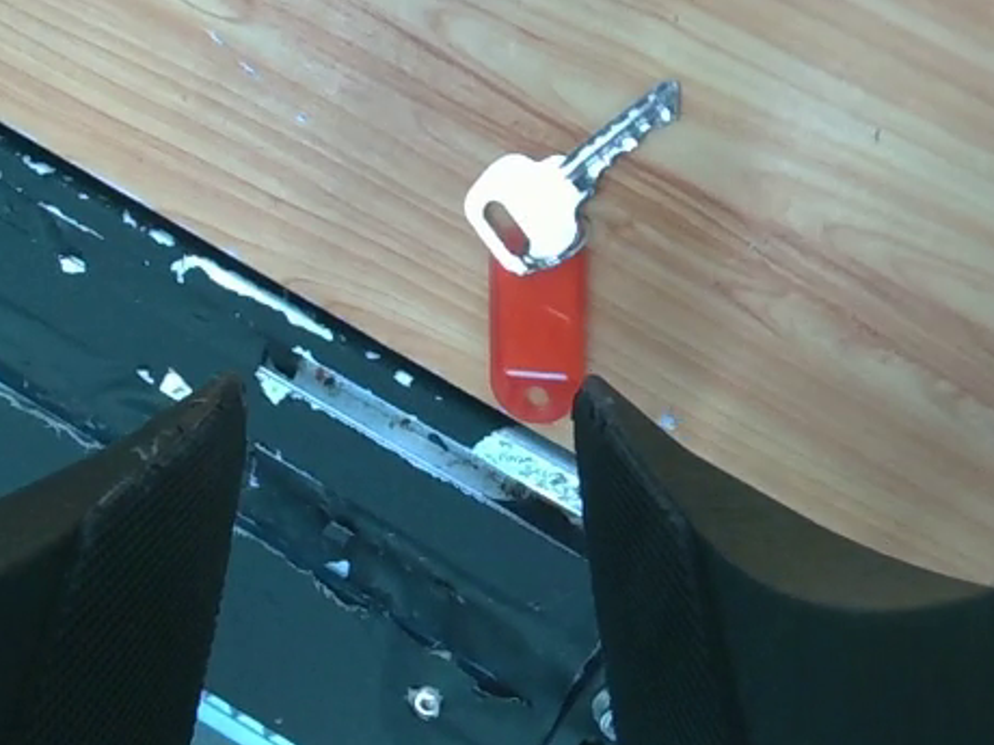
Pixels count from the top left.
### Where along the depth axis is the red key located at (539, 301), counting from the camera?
Roughly 0.213m.

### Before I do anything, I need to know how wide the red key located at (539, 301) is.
Roughly 0.022m.

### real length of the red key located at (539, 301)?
Roughly 0.037m.

